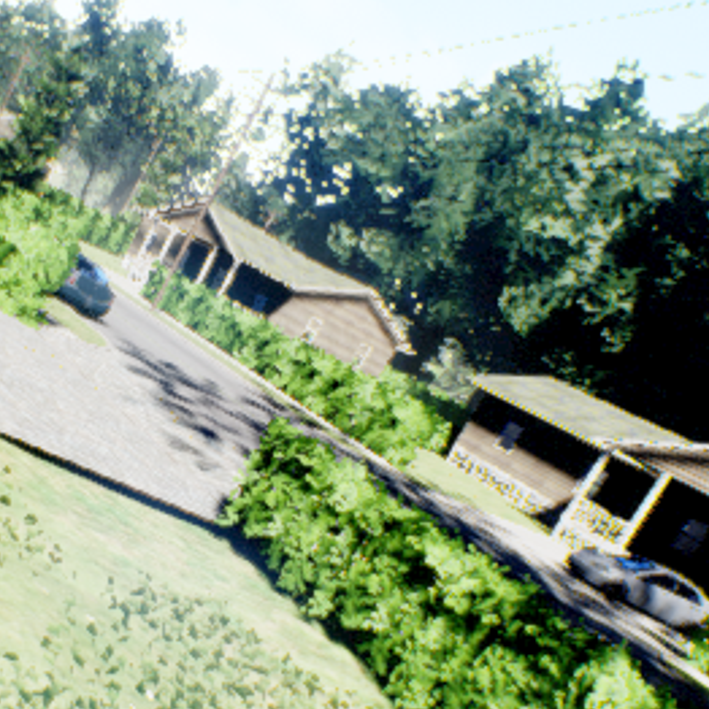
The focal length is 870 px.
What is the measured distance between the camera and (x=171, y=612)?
8075 mm

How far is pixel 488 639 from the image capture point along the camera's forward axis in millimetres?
9411

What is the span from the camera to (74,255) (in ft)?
64.7

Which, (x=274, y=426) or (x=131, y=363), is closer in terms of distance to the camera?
(x=274, y=426)

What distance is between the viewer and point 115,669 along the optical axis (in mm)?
6006

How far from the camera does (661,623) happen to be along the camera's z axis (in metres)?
30.6

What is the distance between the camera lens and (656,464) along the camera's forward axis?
3766 centimetres

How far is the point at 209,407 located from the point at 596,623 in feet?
36.0

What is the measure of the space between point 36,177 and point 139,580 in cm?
5923

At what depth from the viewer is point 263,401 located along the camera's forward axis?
101ft

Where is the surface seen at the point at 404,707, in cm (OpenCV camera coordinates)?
(48, 377, 931)

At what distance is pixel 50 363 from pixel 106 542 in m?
8.36

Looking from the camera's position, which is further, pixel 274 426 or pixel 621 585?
pixel 621 585

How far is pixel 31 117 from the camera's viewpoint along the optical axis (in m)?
58.5

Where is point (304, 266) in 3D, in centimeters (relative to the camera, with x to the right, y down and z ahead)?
(-367, -563, 5775)

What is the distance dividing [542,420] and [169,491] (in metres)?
36.8

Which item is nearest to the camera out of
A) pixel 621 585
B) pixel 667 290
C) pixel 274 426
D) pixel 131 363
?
pixel 274 426

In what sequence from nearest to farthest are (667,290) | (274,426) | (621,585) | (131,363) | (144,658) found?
(144,658), (274,426), (131,363), (621,585), (667,290)

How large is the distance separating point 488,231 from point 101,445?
73468 millimetres

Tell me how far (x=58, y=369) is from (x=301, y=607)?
325 inches

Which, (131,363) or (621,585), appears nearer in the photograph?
(131,363)

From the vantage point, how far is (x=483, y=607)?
9.20 m

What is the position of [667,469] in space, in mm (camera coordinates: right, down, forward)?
(11696, 4674, 37366)
